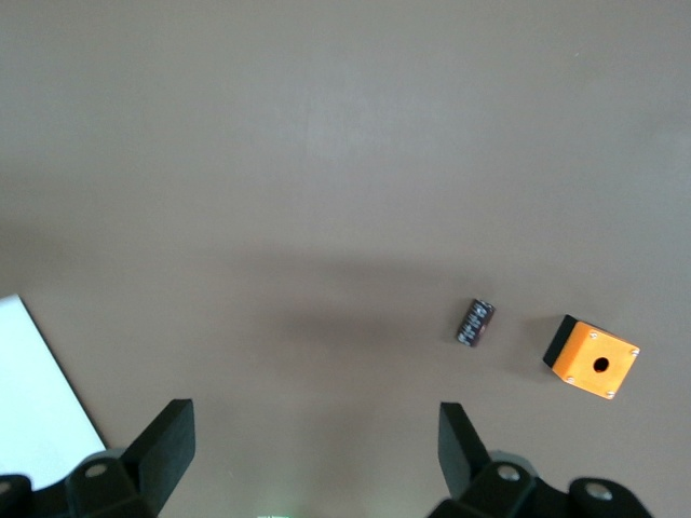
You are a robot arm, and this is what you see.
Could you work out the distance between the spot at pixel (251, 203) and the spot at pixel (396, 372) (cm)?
31.3
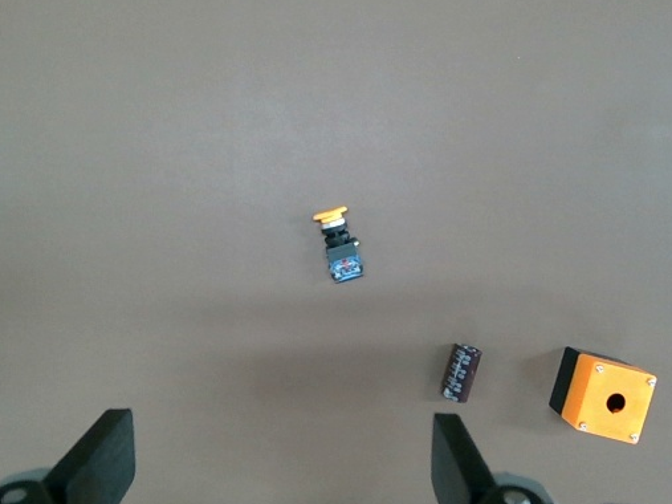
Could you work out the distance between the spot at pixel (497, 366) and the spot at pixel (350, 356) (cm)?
17.4
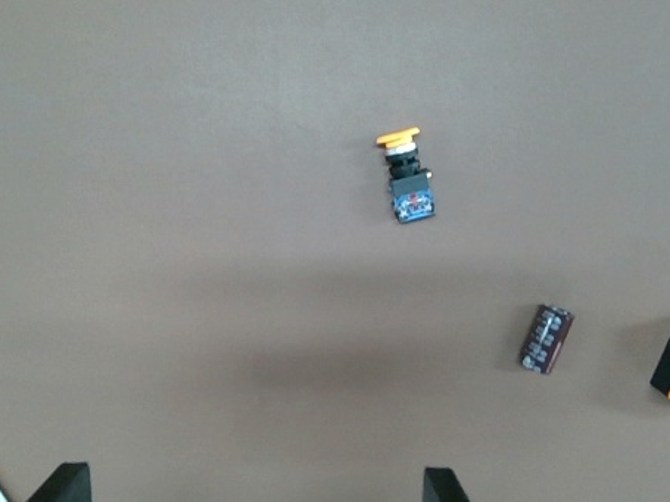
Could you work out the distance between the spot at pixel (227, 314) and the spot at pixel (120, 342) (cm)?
11.5
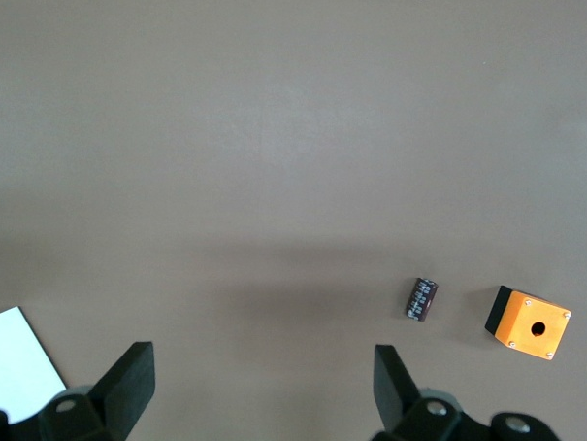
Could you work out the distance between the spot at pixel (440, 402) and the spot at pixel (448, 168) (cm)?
50.9
